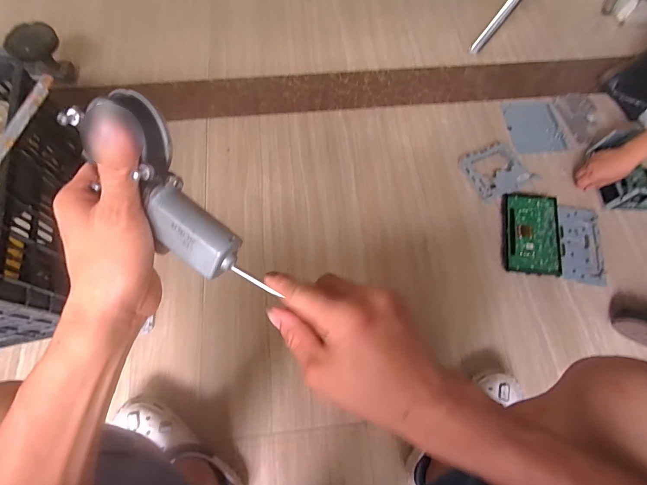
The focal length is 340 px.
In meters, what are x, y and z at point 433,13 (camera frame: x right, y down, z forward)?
(0.348, -0.724, 1.090)

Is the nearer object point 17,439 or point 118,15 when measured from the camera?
point 17,439

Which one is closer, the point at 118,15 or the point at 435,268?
the point at 435,268

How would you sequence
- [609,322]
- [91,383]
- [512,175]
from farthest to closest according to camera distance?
1. [512,175]
2. [609,322]
3. [91,383]

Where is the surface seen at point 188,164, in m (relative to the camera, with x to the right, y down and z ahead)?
(-0.352, -0.204, 0.899)

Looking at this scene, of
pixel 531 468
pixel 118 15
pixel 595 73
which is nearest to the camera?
pixel 531 468

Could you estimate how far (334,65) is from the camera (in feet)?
3.391

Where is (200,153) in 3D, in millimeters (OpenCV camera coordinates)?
(-322, -233, 905)

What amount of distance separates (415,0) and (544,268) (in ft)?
3.071

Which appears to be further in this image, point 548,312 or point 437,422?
point 548,312

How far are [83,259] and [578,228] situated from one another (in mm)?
963

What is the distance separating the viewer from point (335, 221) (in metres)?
0.847

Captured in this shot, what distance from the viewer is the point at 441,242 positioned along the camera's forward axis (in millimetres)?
822

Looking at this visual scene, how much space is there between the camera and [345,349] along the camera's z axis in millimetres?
212

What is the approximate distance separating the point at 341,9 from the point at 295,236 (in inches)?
32.59

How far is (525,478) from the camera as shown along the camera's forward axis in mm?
205

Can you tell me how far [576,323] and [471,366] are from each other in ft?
0.865

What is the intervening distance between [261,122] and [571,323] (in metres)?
0.898

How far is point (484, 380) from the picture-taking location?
661mm

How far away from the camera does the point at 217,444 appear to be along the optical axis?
65.5 cm

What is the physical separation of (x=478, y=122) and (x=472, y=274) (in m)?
0.438

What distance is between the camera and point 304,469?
0.650 m

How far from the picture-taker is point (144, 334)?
733 mm
